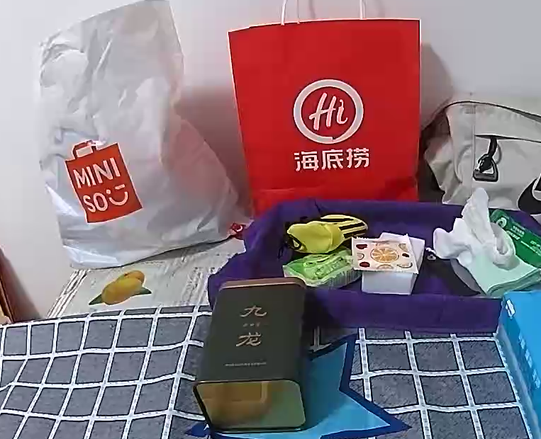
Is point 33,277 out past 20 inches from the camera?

Yes.

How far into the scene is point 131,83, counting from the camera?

Point 131,83 sits about 18.4 inches away.

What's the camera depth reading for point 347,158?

22.1 inches from the camera.

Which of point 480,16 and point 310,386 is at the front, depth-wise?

Point 310,386 is nearer the lens.

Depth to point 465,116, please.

21.4 inches or so.

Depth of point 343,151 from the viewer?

It's about 22.0 inches away.

